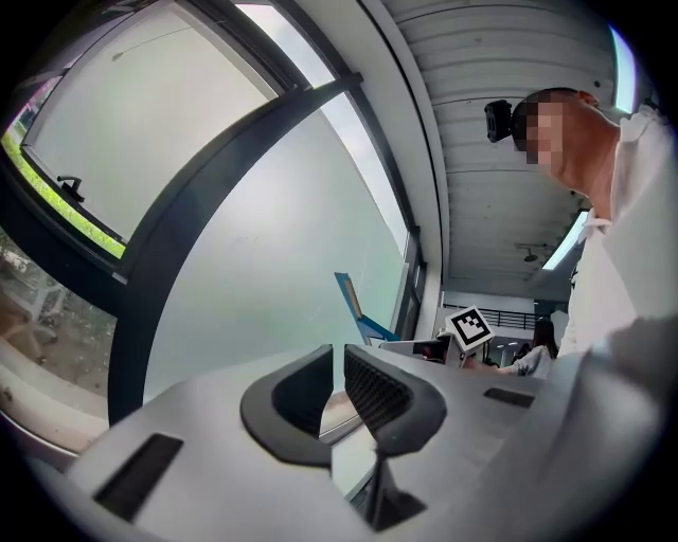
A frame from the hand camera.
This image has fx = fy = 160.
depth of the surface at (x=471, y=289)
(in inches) That's 115.6in.
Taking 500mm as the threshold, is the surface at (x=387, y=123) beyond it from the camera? yes
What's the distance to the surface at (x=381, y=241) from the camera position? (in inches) About 47.0in from the camera.
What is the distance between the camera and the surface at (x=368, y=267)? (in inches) 40.4in from the camera.
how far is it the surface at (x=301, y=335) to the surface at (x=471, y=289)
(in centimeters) ~393.9cm
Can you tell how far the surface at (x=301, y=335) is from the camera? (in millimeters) Its depth is about 609mm.
